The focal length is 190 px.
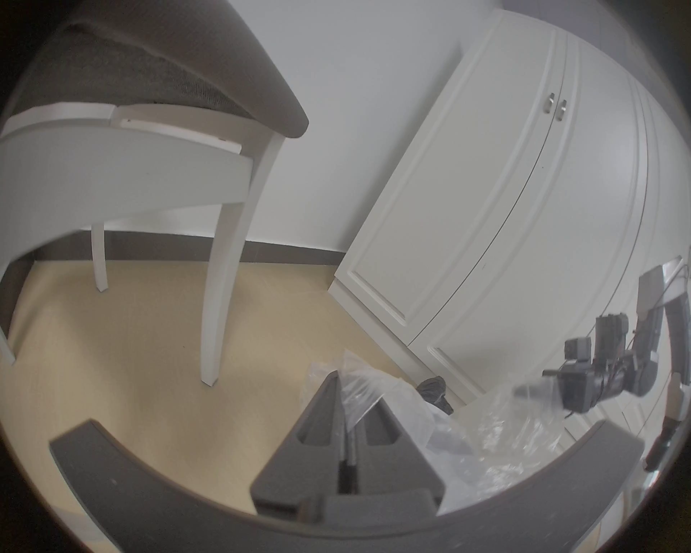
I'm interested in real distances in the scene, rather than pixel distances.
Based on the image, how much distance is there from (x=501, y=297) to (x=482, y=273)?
0.281 feet

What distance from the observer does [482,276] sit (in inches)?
17.86

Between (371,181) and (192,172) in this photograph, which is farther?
(371,181)

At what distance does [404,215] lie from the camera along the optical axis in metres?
0.594

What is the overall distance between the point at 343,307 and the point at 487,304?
53.1 centimetres

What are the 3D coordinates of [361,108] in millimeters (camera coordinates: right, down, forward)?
(60, -628, 545)

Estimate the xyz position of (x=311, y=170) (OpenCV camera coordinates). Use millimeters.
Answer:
(-121, -389, 620)

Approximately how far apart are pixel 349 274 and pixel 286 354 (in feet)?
1.281

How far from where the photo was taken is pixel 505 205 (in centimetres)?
40.0

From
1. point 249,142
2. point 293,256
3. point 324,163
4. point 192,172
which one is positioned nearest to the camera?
point 192,172

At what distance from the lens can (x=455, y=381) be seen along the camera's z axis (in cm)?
48.7

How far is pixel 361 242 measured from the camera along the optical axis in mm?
700

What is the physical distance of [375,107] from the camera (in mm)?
569

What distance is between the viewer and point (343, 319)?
2.326ft

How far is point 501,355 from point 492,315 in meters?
0.123

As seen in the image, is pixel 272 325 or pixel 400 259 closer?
pixel 272 325

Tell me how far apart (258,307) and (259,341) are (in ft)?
0.420

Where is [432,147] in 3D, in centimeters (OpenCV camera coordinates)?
(29.6, -44.0, 51.3)

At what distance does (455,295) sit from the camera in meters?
0.501

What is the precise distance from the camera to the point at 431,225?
54.0 cm

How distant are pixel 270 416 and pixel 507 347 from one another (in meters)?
0.621

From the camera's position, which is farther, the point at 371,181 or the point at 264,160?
the point at 371,181

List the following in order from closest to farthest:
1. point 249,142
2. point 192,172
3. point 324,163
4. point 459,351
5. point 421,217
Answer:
point 192,172 → point 249,142 → point 459,351 → point 421,217 → point 324,163
